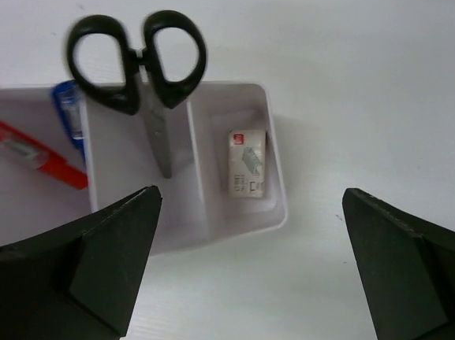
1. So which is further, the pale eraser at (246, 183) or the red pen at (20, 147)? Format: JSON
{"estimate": "pale eraser"}
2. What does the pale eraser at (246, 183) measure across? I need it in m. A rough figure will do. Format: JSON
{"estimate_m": 0.03}
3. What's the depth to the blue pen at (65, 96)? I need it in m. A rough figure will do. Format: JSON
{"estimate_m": 0.15}
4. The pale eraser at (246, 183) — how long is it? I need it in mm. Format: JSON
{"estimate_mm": 52}
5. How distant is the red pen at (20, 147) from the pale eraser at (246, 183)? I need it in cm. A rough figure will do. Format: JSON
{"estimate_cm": 14}
